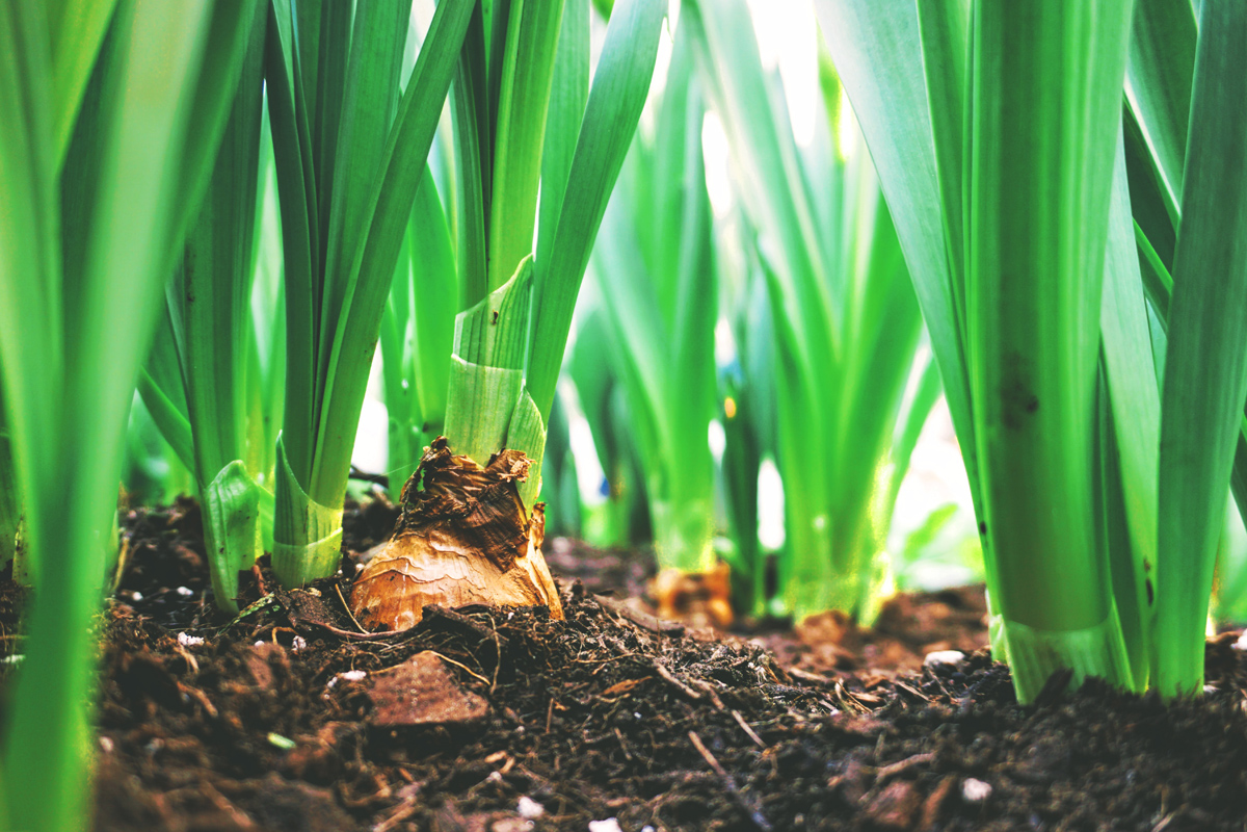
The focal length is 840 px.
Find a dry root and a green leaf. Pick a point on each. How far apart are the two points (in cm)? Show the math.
Dry root: at (456, 544), depth ~ 17.6 cm
Green leaf: at (231, 529), depth ~ 17.8 cm
Gap in the image plane ~ 4.9 cm
Depth gap = 17.8 - 17.6 = 0.2 cm
Straight-line distance = sqrt(gap in the image plane**2 + depth gap**2) = sqrt(4.9**2 + 0.2**2) = 4.9 cm
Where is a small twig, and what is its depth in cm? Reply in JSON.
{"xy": [641, 618], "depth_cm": 20.9}
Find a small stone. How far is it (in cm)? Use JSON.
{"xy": [423, 695], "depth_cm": 14.6}
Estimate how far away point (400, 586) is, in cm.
17.2
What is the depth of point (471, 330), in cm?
17.9
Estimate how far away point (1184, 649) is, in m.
0.147
